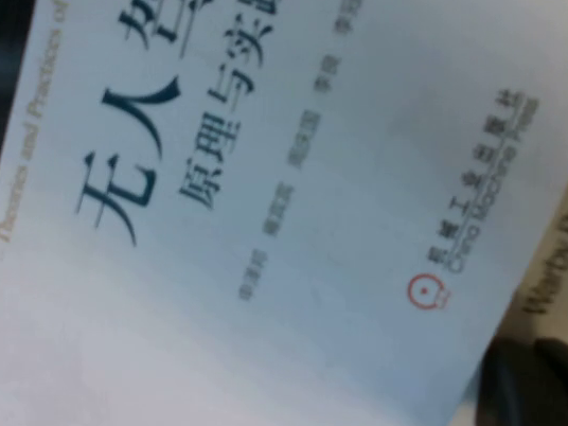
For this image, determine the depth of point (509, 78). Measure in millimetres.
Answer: Its depth is about 110 mm.
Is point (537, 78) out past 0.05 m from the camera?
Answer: Yes
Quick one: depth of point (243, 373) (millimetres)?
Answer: Somewhere near 130 mm.
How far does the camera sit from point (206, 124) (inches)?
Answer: I'd say 4.9 in.
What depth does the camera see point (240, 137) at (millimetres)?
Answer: Depth: 123 mm.
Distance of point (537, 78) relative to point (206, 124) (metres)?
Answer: approx 0.060 m
